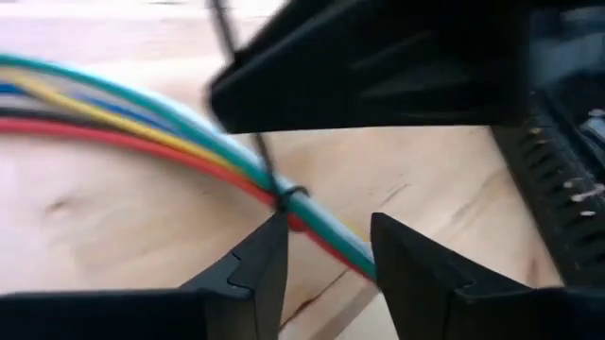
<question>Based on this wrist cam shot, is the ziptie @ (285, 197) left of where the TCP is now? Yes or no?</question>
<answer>Yes</answer>
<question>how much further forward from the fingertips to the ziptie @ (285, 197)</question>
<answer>0.038 m</answer>
